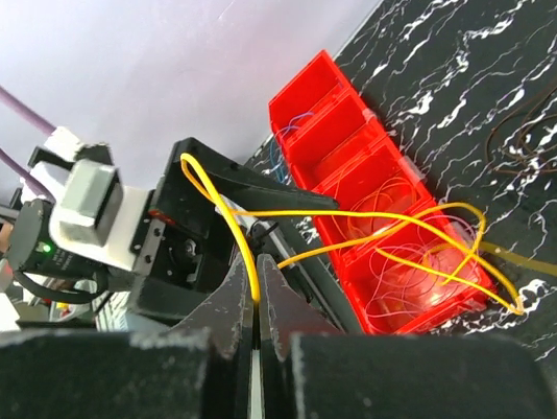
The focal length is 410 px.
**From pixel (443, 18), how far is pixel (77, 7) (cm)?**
59.0cm

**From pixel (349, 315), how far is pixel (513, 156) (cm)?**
31.4cm

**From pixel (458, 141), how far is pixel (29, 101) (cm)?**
69.4cm

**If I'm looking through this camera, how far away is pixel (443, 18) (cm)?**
67.2cm

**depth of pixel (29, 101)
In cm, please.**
67.5cm

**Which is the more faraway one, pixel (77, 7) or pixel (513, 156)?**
pixel (77, 7)

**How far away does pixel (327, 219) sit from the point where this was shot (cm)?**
65.4cm

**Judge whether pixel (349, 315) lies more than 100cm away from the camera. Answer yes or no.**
no

